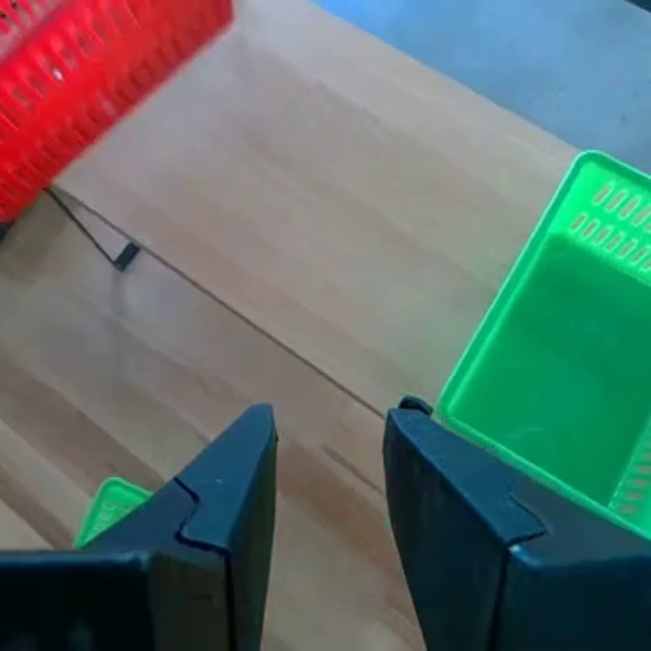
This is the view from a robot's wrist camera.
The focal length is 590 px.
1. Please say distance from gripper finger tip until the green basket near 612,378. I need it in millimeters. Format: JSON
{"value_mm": 253}
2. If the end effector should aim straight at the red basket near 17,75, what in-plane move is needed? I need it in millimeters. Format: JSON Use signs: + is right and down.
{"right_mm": -103, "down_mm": -67}
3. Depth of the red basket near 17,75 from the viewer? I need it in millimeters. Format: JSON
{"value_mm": 206}
